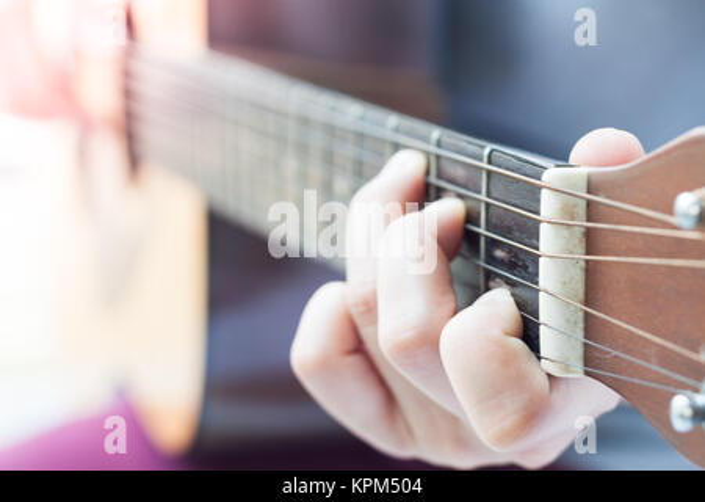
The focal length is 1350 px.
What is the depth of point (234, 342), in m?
0.521
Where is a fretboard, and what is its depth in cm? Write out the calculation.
Position in the image: (328, 157)
Edges: (127, 88), (538, 232)
Size in pixels = sqrt((538 - 127)^2 + (232 - 88)^2) = 435 px
Real size: about 14.0 cm
Depth = focal length * real size / size in pixels = 1350 * 14.0 / 435 = 43.4 cm
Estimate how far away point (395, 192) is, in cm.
34.3
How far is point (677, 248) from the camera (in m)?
0.271
